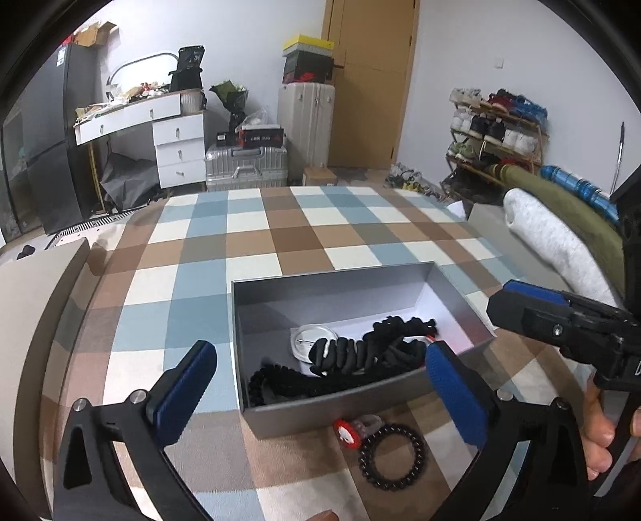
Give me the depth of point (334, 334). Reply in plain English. Point (334, 334) has a depth from the camera of 217 mm.
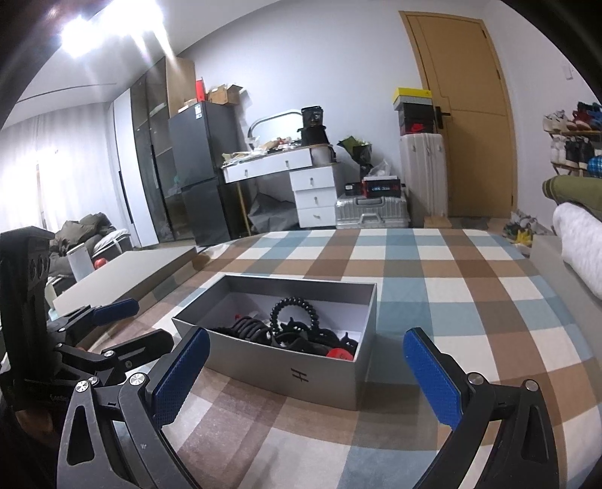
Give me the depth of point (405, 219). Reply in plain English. Point (405, 219) has a depth from the camera of 1370 mm.
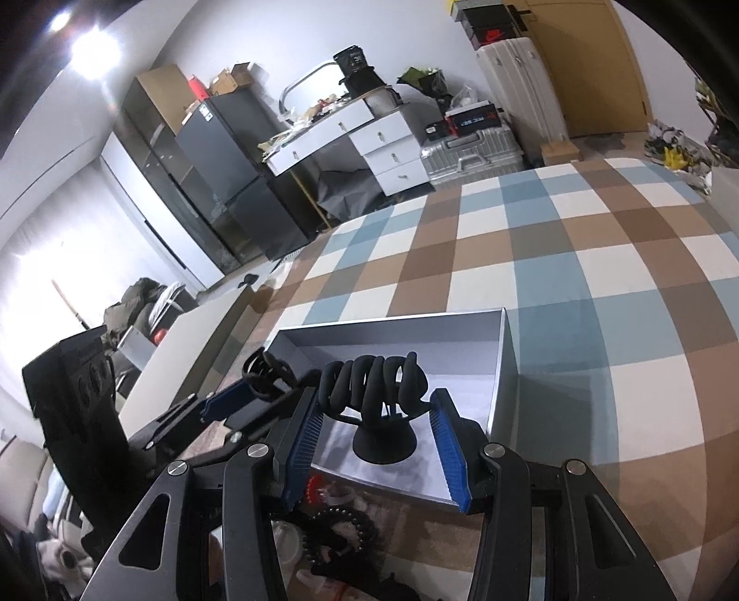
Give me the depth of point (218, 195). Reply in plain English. Point (218, 195) has a depth from the camera of 1833 mm.
